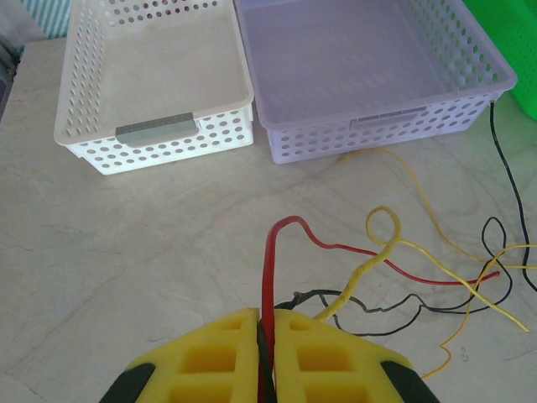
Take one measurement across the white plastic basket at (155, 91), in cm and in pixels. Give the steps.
True size ≈ 21.4 cm
Opposite edges: (60, 87), (251, 87)
Size in pixels = 251 − 60 = 191 px
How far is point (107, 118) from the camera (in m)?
0.440
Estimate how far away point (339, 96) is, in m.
0.429
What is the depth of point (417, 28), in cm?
45.7
